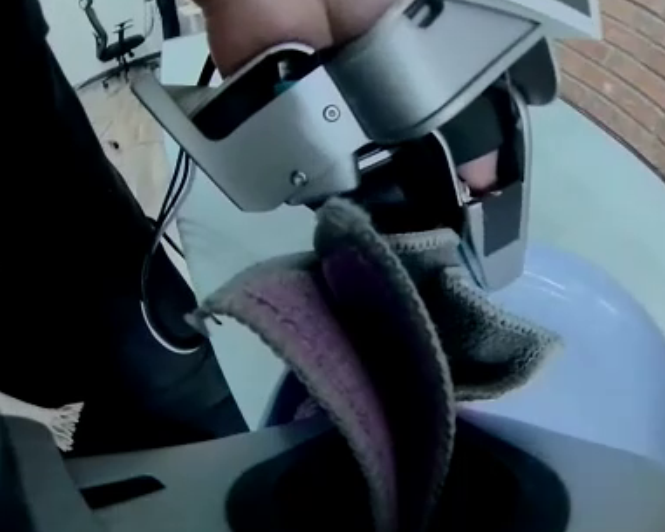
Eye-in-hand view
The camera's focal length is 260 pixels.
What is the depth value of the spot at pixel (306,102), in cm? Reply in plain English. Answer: From the viewpoint of this photo, the spot at pixel (306,102) is 6.7 cm away.
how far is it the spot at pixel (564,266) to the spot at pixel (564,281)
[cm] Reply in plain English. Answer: The real-world distance between the spot at pixel (564,266) and the spot at pixel (564,281) is approximately 1.1 cm.
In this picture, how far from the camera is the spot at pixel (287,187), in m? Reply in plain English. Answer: The camera sees the spot at pixel (287,187) at a depth of 0.081 m.
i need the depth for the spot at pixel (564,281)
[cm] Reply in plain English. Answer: Measured from the camera, the spot at pixel (564,281) is 12.4 cm away.
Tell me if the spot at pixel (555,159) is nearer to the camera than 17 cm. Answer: no
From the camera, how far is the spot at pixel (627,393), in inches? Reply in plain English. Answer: The estimated depth of the spot at pixel (627,393) from the camera is 3.5 in.
